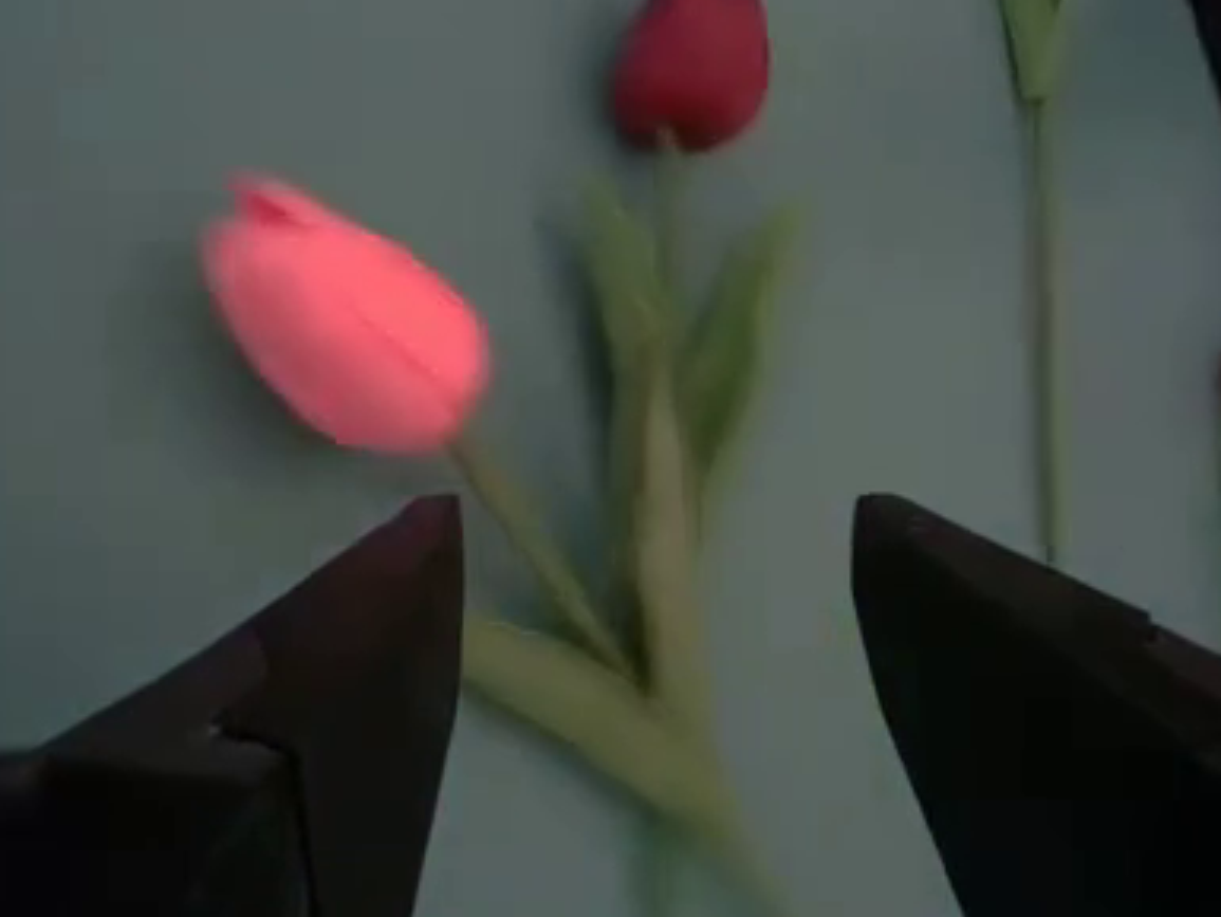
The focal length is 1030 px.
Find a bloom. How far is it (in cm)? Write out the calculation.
Pixel: (356, 328)
Endpoints: (204, 251), (475, 404)
Size in the image = sqrt((475 - 204)^2 + (404 - 251)^2) = 311 px
Physical size ≈ 4.6 cm
Depth = focal length * physical size / size in the image = 1030 * 4.6 / 311 = 15.2 cm
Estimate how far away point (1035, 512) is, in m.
0.34
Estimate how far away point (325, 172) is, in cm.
18.5
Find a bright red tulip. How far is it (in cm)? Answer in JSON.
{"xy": [696, 52], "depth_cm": 21.5}
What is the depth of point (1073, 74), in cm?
41.7
